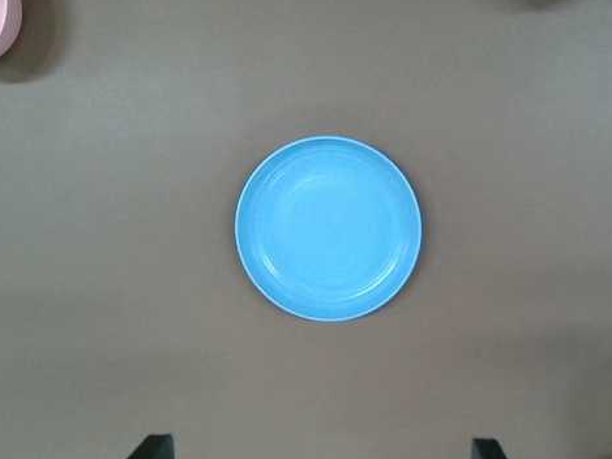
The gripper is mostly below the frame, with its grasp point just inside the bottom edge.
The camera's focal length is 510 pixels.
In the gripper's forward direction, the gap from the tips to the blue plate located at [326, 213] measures 40.3 cm.
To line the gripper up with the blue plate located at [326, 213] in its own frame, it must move 7.2 cm up.
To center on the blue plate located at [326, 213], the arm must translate left.
